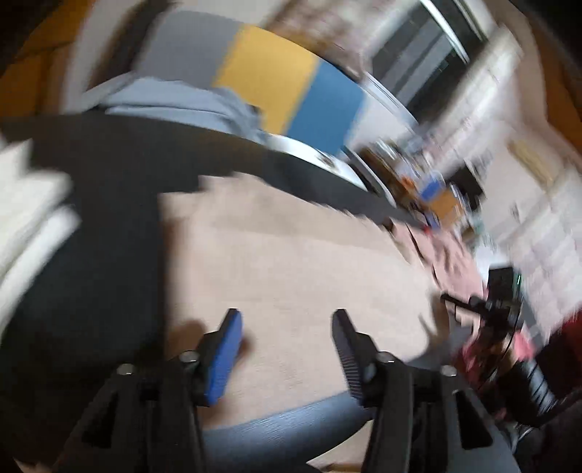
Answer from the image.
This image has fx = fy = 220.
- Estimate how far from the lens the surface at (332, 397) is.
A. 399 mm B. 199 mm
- B. 199 mm
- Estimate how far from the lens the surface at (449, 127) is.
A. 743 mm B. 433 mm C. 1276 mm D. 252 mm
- C. 1276 mm
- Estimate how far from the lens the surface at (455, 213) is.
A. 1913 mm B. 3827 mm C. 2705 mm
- A. 1913 mm
